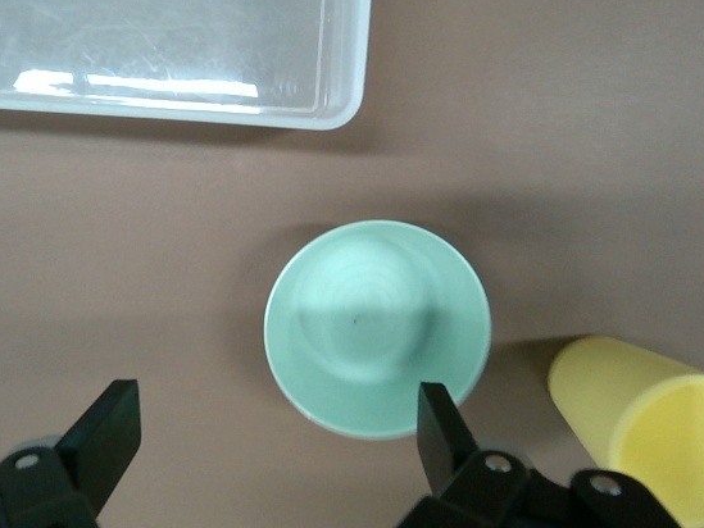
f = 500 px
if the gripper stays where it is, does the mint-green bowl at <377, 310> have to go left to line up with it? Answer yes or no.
Yes
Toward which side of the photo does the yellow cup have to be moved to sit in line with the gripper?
Left
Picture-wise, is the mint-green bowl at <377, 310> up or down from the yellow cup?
Up
